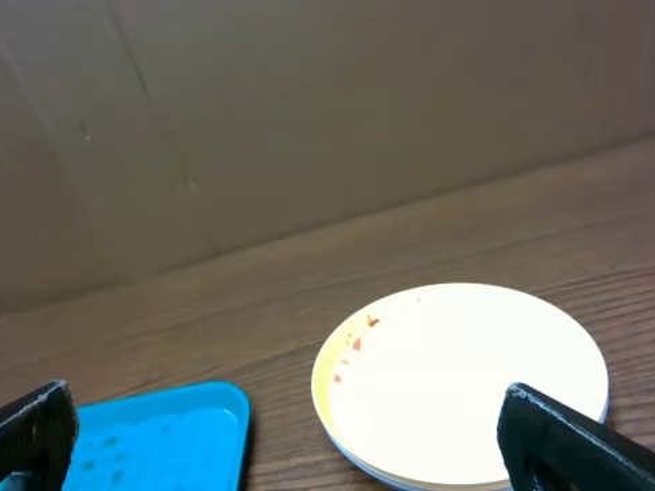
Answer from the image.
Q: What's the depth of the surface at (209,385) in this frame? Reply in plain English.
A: Along the camera's viewing axis, the surface at (209,385) is 366 mm out.
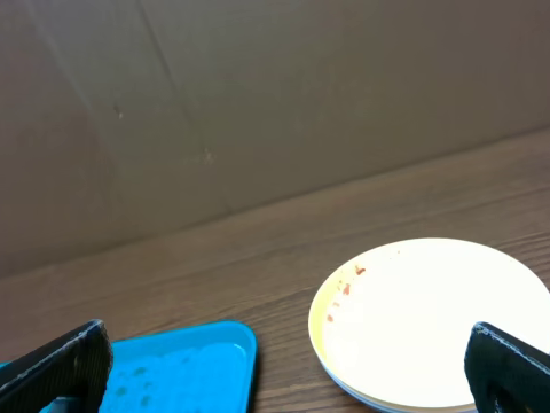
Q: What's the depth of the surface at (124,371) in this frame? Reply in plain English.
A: Along the camera's viewing axis, the surface at (124,371) is 385 mm out.
